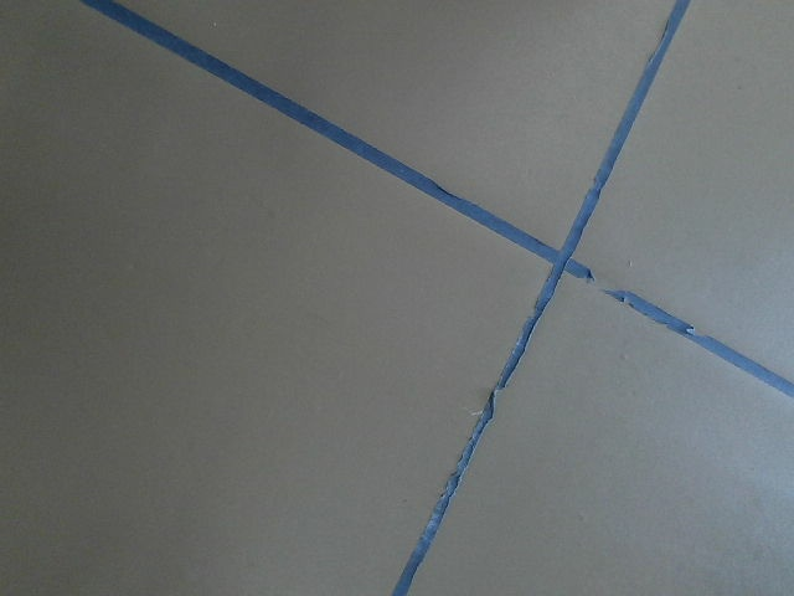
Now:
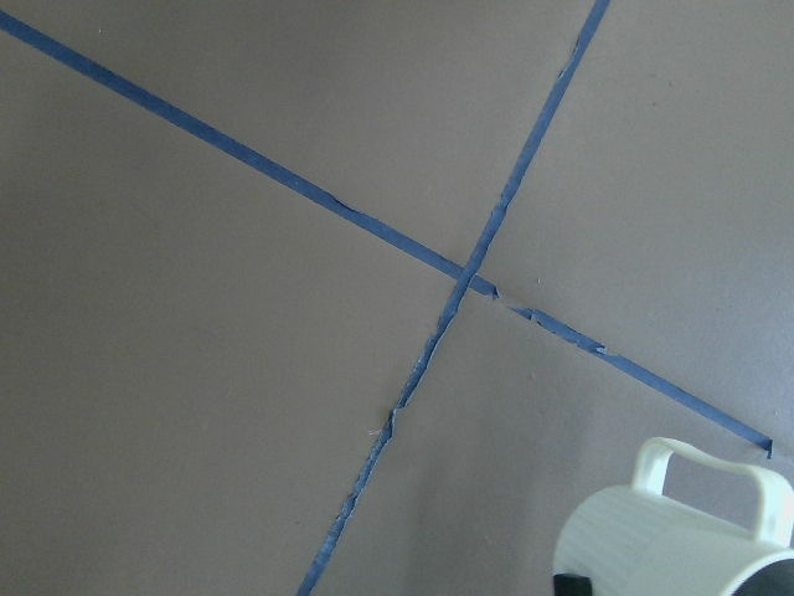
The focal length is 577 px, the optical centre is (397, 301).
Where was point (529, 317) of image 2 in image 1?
[621, 299]
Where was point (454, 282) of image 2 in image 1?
[550, 265]
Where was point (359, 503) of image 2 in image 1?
[462, 482]
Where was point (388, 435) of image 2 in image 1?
[489, 415]
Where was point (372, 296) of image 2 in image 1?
[473, 280]
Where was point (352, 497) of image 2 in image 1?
[456, 476]
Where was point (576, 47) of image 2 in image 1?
[665, 33]
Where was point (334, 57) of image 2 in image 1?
[436, 47]
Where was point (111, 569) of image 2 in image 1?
[230, 547]
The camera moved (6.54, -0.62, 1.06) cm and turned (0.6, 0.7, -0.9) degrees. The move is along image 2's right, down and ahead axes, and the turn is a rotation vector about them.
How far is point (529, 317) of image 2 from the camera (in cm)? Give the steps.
In image 1: (621, 299)
Lens distortion: small
Without the rotation = (621, 299) rotated by (-0.6, -0.7, 0.9) degrees = (613, 308)
Shift in x = 613 - 529 = 84 px
Pixels from centre = 613 - 397 = 216 px
Depth = (focal length * move right - pixels from centre * move ahead) / shift = (577 * 6.54 - 216 * 1.06) / 84 = (3773.58 - 228.96) / 84 = 3544.62 / 84 = 42.2 cm
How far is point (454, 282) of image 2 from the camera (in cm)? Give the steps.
In image 1: (550, 265)
Lens distortion: small
Without the rotation = (550, 265) rotated by (-0.6, -0.7, 0.9) degrees = (543, 274)
Shift in x = 543 - 454 = 89 px
Pixels from centre = 543 - 397 = 146 px
Depth = (focal length * move right - pixels from centre * move ahead) / shift = (577 * 6.54 - 146 * 1.06) / 89 = (3773.58 - 154.76) / 89 = 3618.82 / 89 = 40.7 cm
